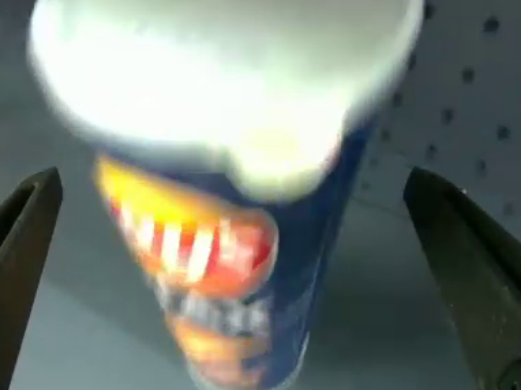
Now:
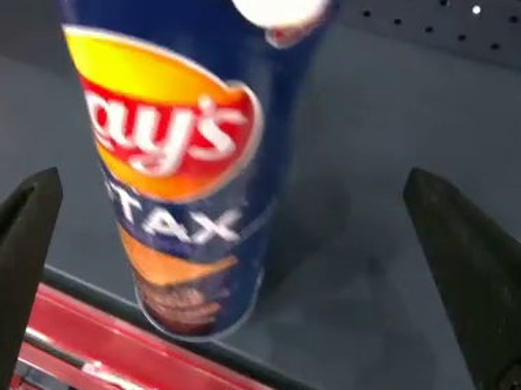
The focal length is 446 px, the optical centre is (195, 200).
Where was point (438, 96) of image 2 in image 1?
[443, 316]
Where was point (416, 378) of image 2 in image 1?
out of view
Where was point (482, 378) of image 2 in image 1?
on the gripper
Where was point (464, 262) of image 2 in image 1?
on the gripper
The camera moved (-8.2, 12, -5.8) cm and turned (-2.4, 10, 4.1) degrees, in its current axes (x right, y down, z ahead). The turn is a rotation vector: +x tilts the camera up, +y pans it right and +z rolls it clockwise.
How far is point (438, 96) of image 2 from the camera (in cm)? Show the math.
In image 1: (443, 316)
Lens distortion: small
Corrected for the turn = (443, 316) rotated by (2.4, -10, -4.1) degrees = (354, 274)
Shift in y = 274 - 96 = 178 px
Pixels from centre = 274 - 200 = 74 px
Depth = (focal length * move down - pixels from centre * move ahead) / shift = (446 * 12 - 74 * (-5.8)) / 178 = (5352 - (-429.2)) / 178 = 5781.2 / 178 = 32.5 cm
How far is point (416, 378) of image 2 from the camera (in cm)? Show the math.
In image 1: out of view, so can't triangulate
Depth by eye ≈ 21.1 cm
